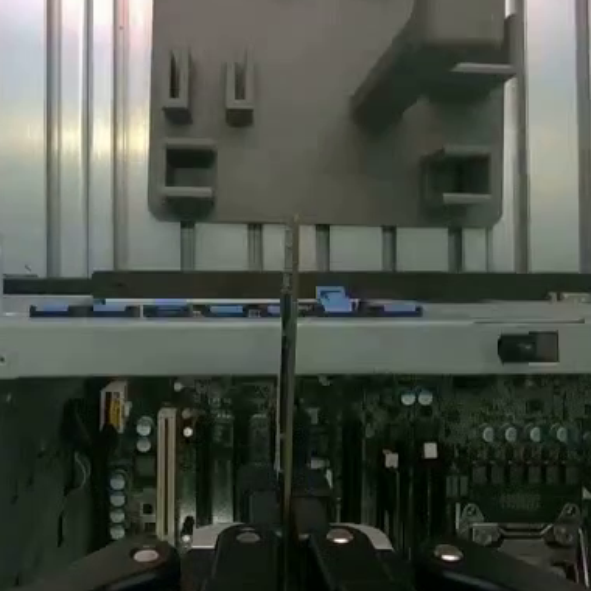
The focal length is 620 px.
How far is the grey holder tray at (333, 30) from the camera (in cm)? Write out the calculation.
Physical size ≈ 19.7 cm
Edge pixels: (154, 44), (507, 52)
Apparent size = √((507 - 154)² + (52 - 44)²) = 353 px
Depth = focal length × physical size / apparent size = 620 × 19.7 / 353 = 34.6 cm
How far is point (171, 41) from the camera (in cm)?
35.9
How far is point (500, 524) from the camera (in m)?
0.338
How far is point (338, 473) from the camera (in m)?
0.341
